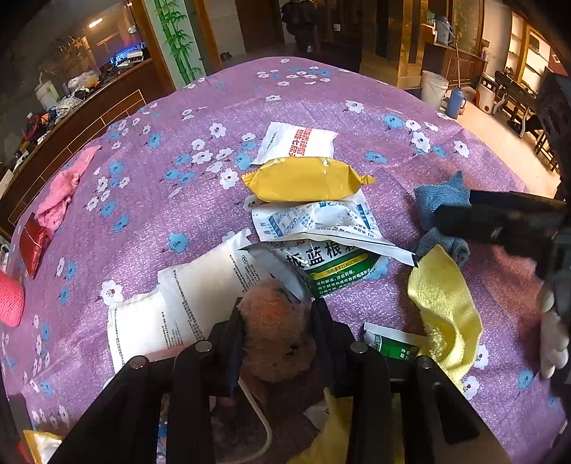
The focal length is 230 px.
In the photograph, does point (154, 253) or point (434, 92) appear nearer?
point (154, 253)

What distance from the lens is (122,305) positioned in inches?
5.25

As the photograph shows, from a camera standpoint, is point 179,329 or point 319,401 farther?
point 179,329

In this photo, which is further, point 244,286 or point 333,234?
point 244,286

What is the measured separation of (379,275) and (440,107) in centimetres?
258.7

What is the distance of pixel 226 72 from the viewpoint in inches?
15.93

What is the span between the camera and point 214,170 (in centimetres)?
21.3

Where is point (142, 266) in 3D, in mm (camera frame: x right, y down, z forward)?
(-119, 27, 159)

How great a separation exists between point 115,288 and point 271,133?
0.219 metres

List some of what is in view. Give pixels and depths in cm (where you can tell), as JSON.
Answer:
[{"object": "pink cloth", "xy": [61, 191]}, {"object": "red pouch", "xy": [33, 242]}, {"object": "clear container", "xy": [260, 428]}, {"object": "fuzzy pink-brown plush ball", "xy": [276, 337], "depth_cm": 9.4}, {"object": "purple flowered tablecloth", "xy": [156, 220], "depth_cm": 18.6}, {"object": "yellow towel", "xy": [444, 304], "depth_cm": 10.4}]

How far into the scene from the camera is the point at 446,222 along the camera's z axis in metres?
0.099

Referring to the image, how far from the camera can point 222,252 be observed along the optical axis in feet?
0.490

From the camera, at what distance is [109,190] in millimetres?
229

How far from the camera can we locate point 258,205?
17.7 centimetres

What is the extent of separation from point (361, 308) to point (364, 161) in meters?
0.138

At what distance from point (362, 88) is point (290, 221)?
304mm

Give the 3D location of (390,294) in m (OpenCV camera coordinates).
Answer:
(0.070, 0.040, 0.133)

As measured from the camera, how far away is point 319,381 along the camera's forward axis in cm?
10.8
